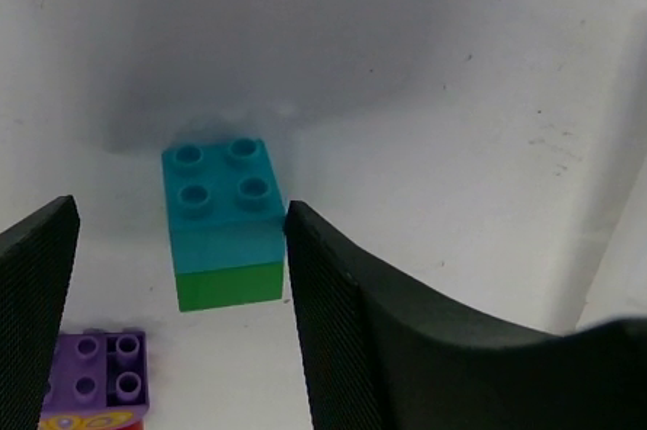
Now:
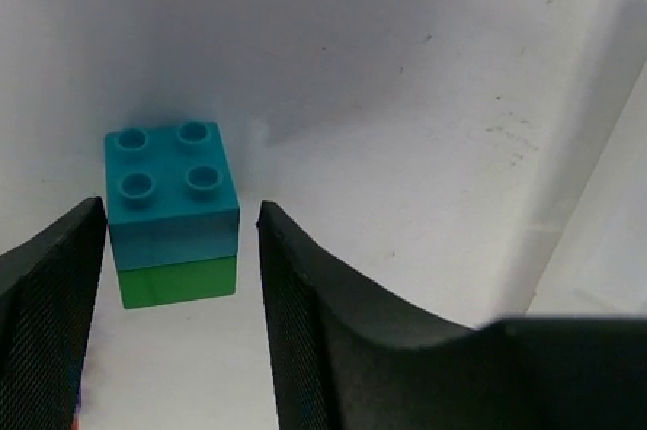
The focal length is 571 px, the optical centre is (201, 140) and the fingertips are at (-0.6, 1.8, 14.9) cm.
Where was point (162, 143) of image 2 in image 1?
[215, 157]
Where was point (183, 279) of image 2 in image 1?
[235, 283]
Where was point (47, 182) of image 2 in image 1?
[120, 197]
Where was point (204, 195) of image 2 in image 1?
[253, 204]
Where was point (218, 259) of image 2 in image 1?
[267, 264]
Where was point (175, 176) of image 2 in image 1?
[228, 187]
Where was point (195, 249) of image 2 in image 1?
[245, 254]
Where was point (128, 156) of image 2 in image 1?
[185, 169]
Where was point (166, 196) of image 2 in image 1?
[219, 206]
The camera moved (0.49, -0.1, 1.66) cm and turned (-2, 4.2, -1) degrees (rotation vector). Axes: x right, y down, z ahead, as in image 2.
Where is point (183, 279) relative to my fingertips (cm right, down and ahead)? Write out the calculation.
Same point in image 1: (235, 283)
Lens distortion: small
With the camera's turn undone = (235, 283) rotated by (2, -4.2, 1) degrees = (191, 262)
Shift in y = 262 - 279 = -17 px
Pixels from centre = 262 - 140 = 122 px
Depth = (focal length * move down - pixels from centre * move ahead) / shift = (571 * (-0.1) - 122 * 1.66) / (-17) = (-57.1 - 202.52) / (-17) = -259.62 / (-17) = 15.3 cm
Right of the camera = (x - centre x) * depth / focal length = (183 - 201) * 15.3 / 571 = -0.5 cm
Down from the camera = (y - centre y) * depth / focal length = (279 - 140) * 15.3 / 571 = 3.7 cm
Offset = (right, down, depth) - fingertips = (-0.5, 3.7, 15.3) - (-0.6, 1.8, 14.9) = (0.1, 1.9, 0.4) cm
Between the fingers? maybe
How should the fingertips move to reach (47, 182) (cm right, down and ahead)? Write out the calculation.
Same point in image 1: (120, 197)
Lens distortion: small
With the camera's turn undone = (120, 197) rotated by (2, -4.2, 1) degrees = (76, 176)
Shift in x = 76 - 47 = 29 px
Pixels from centre = 76 - 201 = -125 px
Depth = (focal length * move right - pixels from centre * move ahead) / shift = (571 * 0.49 - (-125) * 1.66) / 29 = (279.79 - (-207.5)) / 29 = 487.29 / 29 = 16.8 cm
Right of the camera = (x - centre x) * depth / focal length = (47 - 201) * 16.8 / 571 = -4.5 cm
Down from the camera = (y - centre y) * depth / focal length = (182 - 140) * 16.8 / 571 = 1.2 cm
Offset = (right, down, depth) - fingertips = (-4.5, 1.2, 16.8) - (-0.6, 1.8, 14.9) = (-3.9, -0.6, 1.9) cm
Between the fingers? no
